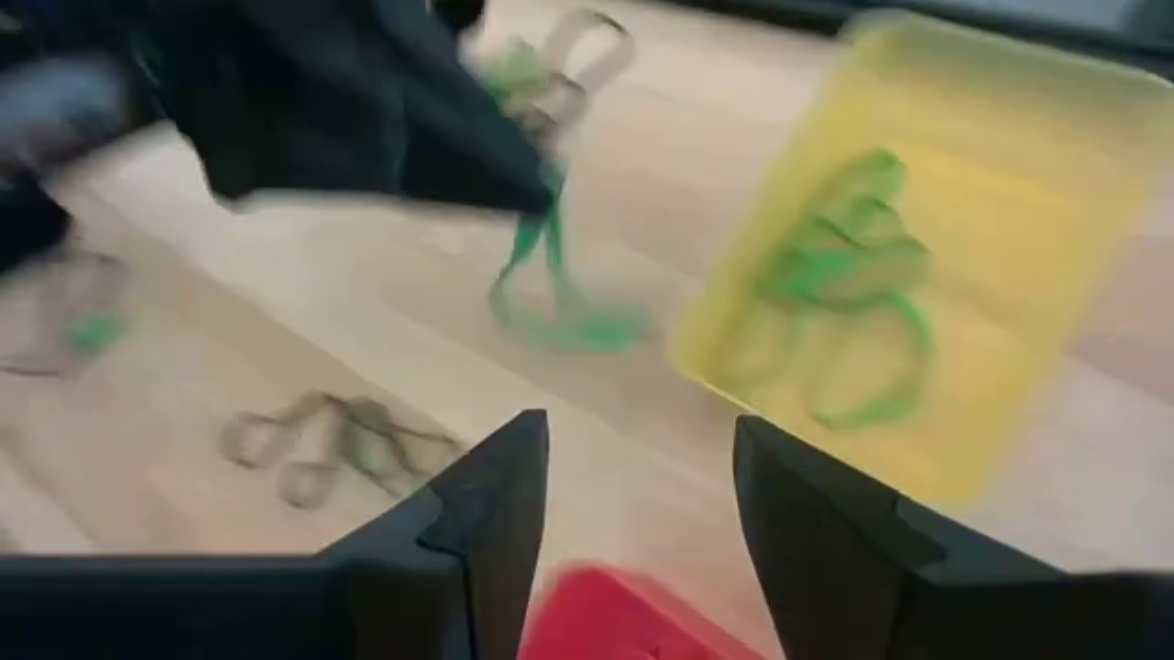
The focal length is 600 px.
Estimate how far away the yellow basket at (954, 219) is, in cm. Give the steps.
Physical span ≈ 15.0 cm
Opposite edges: (785, 149), (1080, 316)
Span in the image = √((1080 - 785)² + (316 - 149)²) = 339 px
Distance = focal length · physical span / span in the image = 600 · 15.0 / 339 = 26.5 cm
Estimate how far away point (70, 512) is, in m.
0.424
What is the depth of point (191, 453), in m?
0.404
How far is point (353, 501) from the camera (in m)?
0.353
